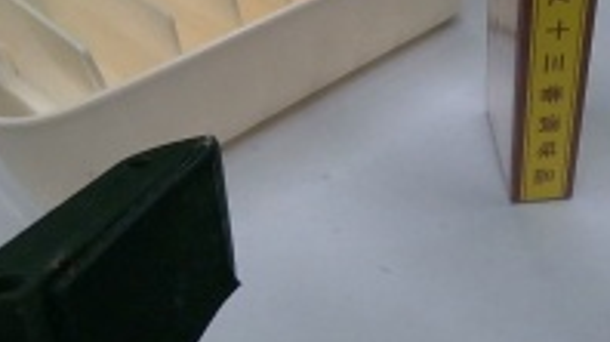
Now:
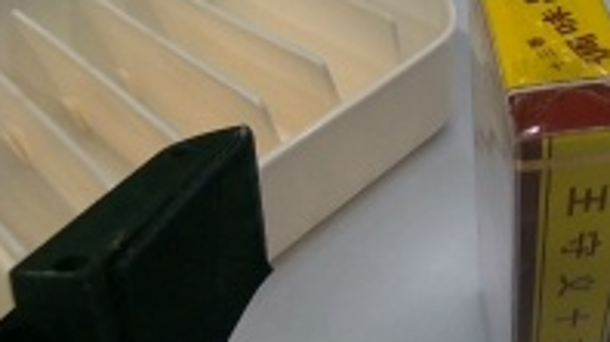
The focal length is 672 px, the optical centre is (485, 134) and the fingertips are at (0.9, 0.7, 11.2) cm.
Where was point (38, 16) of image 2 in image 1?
out of view
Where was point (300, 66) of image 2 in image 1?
out of view
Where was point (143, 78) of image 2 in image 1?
out of view
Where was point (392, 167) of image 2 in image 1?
[414, 41]
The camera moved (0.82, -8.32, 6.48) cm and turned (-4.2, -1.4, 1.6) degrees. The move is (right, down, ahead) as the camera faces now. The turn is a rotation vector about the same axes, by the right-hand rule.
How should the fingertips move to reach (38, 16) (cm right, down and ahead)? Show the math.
Same point in image 1: out of view, so can't triangulate
Estimated depth: about 25.5 cm
Right of the camera = (x - centre x) * depth / focal length = (38 - 485) * 25.5 / 672 = -17.0 cm
Down from the camera = (y - centre y) * depth / focal length = (16 - 134) * 25.5 / 672 = -4.5 cm
Offset = (right, down, depth) - fingertips = (-17.0, -4.5, 25.5) - (0.9, 0.7, 11.2) = (-17.9, -5.2, 14.3) cm
Is that point where the fingertips would close? no
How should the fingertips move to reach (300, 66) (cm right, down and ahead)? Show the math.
Same point in image 1: out of view, so can't triangulate
Estimated depth: about 22.2 cm
Right of the camera = (x - centre x) * depth / focal length = (300 - 485) * 22.2 / 672 = -6.1 cm
Down from the camera = (y - centre y) * depth / focal length = (66 - 134) * 22.2 / 672 = -2.2 cm
Offset = (right, down, depth) - fingertips = (-6.1, -2.2, 22.2) - (0.9, 0.7, 11.2) = (-7.0, -2.9, 11.0) cm
Is that point where the fingertips would close? no
